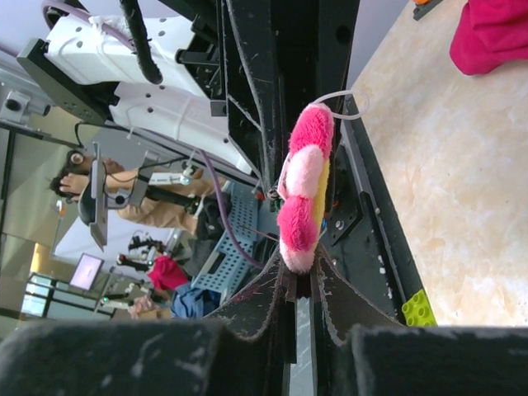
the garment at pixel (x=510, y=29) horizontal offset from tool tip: 18.6 cm right
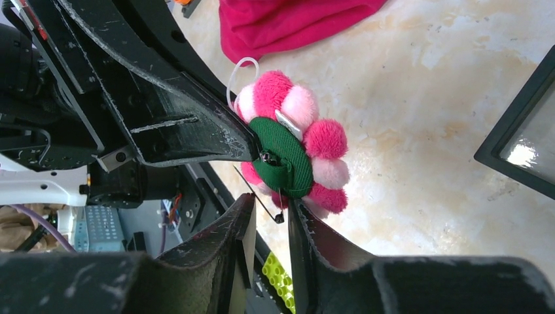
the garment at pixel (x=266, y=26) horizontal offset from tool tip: 0.7 cm left
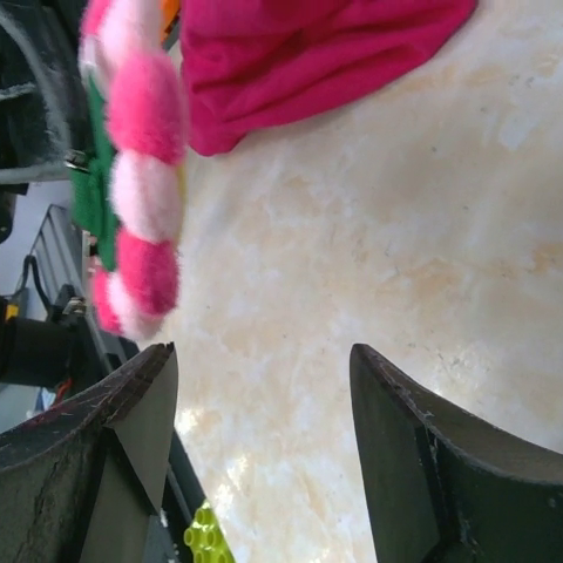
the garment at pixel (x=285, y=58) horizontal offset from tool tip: 1.2 cm right
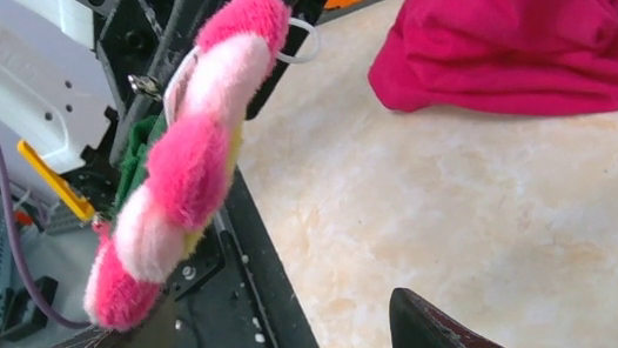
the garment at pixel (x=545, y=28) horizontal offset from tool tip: 17.5 cm right
